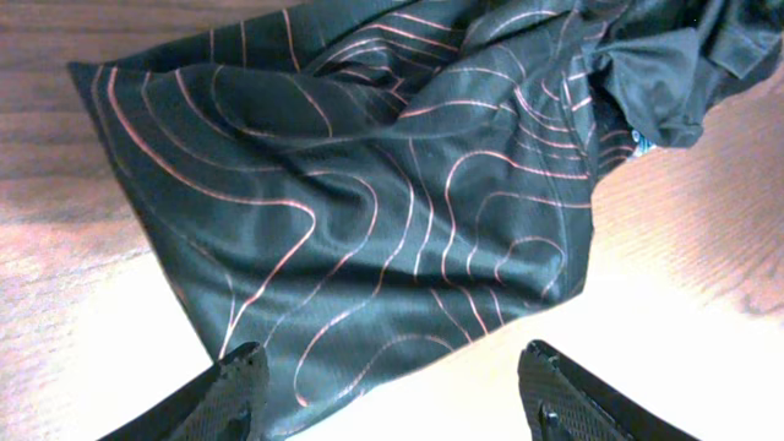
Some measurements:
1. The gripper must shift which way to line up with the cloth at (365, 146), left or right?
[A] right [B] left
B
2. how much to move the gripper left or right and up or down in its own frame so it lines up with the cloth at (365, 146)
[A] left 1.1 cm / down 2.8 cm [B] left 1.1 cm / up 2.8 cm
B
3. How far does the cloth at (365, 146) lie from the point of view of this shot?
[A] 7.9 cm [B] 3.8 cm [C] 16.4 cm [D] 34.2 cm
C
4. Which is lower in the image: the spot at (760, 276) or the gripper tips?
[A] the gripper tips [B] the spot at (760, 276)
A
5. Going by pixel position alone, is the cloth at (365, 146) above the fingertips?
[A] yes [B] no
A
